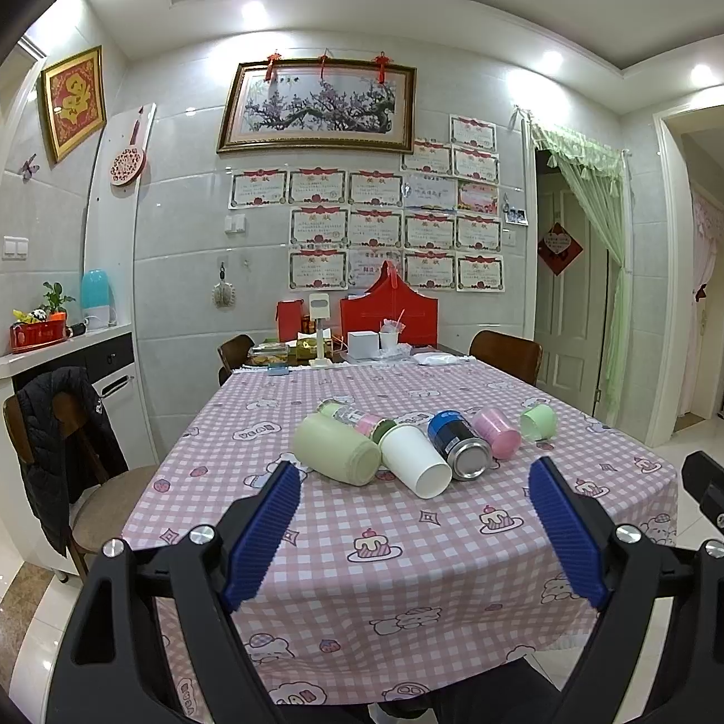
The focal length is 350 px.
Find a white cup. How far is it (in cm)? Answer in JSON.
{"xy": [416, 460], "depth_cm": 40.7}
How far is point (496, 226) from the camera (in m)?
1.690
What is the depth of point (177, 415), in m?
1.439
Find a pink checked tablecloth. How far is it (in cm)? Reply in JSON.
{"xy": [388, 563], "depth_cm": 29.7}
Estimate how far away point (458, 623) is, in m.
0.319
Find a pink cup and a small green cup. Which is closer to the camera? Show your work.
Pink cup: pixel (498, 430), depth ≈ 49.6 cm
Small green cup: pixel (538, 421), depth ≈ 54.8 cm
Compare the depths: 49.6 < 54.8
Answer: pink cup
